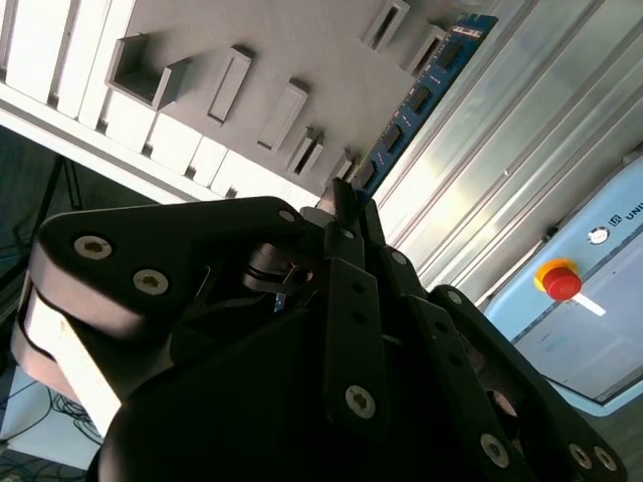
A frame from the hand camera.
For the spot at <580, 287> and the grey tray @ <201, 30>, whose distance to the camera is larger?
the spot at <580, 287>
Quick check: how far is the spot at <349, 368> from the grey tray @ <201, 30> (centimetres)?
28.8 cm
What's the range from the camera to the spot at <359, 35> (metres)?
0.285 m
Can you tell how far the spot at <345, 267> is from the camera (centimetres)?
10.1 cm
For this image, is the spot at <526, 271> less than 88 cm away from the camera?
yes
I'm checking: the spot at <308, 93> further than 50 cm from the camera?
no
